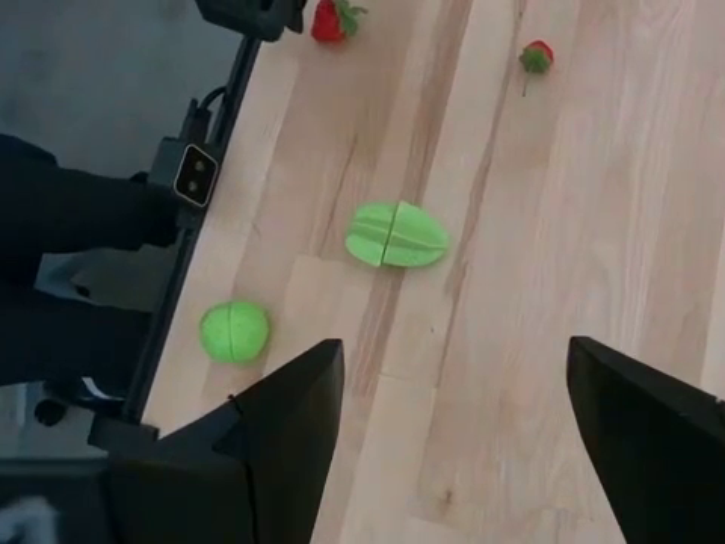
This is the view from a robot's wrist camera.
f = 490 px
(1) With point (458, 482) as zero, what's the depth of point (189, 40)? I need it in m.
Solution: 1.125 m.
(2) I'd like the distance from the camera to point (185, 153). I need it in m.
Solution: 0.398 m.
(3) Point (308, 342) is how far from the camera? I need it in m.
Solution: 0.403 m.
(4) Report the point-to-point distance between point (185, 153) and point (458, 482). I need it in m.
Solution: 0.331 m.
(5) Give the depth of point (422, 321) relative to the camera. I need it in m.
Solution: 0.387 m.
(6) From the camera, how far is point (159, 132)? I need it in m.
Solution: 1.438 m.
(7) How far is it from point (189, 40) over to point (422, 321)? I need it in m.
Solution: 1.426 m.
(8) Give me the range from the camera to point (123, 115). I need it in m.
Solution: 1.479 m.
